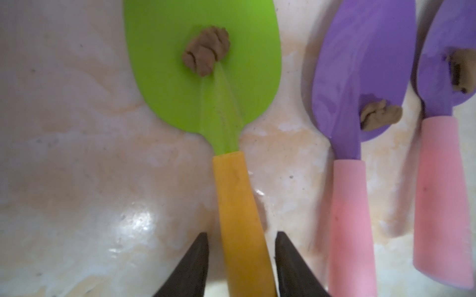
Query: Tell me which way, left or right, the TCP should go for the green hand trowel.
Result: Left.
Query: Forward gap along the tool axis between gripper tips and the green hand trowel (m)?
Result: 0.029m.
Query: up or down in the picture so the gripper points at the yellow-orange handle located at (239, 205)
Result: Up.
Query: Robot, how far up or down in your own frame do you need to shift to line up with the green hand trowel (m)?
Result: Up: 0.076m.
